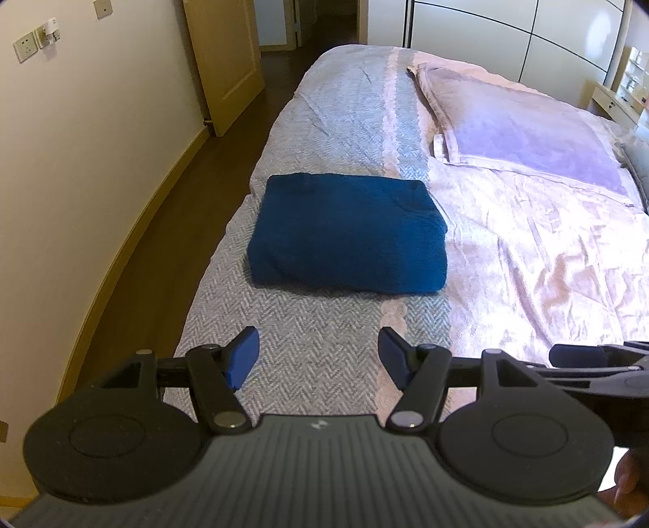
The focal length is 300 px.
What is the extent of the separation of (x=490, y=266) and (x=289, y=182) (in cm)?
38.5

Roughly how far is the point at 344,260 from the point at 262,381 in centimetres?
19.3

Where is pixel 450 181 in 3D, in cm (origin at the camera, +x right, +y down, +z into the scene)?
(27.7, -17.2, 58.3)

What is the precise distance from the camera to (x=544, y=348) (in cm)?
37.6

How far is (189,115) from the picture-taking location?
146.2cm

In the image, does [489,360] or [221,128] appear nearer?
[489,360]

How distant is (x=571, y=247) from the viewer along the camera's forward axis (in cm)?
50.3

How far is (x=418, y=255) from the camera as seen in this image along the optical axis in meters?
0.409

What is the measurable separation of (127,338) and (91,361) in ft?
0.753

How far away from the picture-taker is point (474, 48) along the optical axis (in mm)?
1472

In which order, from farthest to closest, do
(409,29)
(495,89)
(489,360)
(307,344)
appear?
1. (409,29)
2. (495,89)
3. (307,344)
4. (489,360)

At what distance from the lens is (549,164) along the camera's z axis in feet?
1.978

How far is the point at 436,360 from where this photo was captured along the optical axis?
88 millimetres

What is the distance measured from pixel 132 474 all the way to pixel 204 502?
0.016 metres

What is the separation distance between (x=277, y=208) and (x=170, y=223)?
107.2 centimetres

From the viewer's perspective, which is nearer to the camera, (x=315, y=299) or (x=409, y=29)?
(x=315, y=299)

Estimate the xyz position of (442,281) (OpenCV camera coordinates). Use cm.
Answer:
(17.8, 2.7, 41.2)

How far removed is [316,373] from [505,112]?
0.749 meters

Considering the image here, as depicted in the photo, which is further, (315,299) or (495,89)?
(495,89)

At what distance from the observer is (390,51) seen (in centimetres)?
99.7

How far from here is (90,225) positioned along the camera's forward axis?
968mm

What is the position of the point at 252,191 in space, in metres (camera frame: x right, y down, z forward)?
(-0.133, -0.143, 0.580)

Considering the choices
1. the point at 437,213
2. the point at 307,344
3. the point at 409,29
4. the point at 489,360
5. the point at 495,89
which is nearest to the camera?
the point at 489,360
